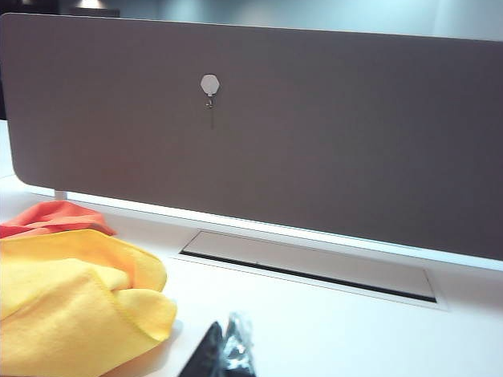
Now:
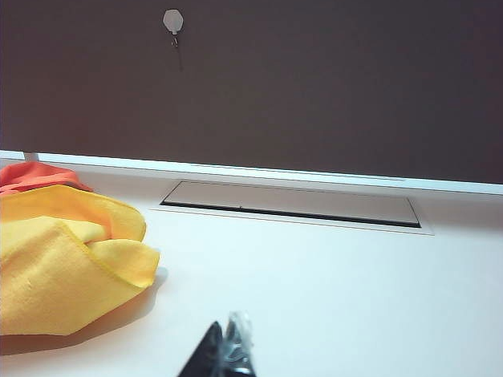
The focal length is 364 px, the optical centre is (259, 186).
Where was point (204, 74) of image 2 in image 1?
[233, 133]
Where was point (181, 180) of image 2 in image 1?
[201, 230]
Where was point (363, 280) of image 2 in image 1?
[377, 353]
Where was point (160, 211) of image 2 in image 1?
[179, 260]
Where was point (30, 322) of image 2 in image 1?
[51, 366]
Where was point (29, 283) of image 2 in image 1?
[55, 327]
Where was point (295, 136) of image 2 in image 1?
[315, 198]
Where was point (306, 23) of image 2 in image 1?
[333, 96]
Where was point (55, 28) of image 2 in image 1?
[102, 81]
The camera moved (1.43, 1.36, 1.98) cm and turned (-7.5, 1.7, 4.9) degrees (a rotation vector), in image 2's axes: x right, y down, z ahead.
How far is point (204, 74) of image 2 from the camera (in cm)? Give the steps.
Match in image 1: (233, 133)
Lens distortion: small
Without the rotation = (233, 133) rotated by (7.5, -1.7, -4.9) degrees = (215, 86)
Shift in y = 86 - 74 = 12 px
Pixels from centre = 86 - 186 = -100 px
Depth = (focal length * move down - pixels from centre * move ahead) / shift = (364 * 1.36 - (-100) * 1.98) / 12 = (495.04 - (-198)) / 12 = 693.04 / 12 = 57.8 cm
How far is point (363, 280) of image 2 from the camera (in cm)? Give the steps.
Match in image 1: (377, 353)
Lens distortion: small
Without the rotation = (377, 353) rotated by (7.5, -1.7, -4.9) degrees = (371, 288)
Shift in x = 371 - 363 = 8 px, too small to triangulate
Depth by eye: about 38.9 cm
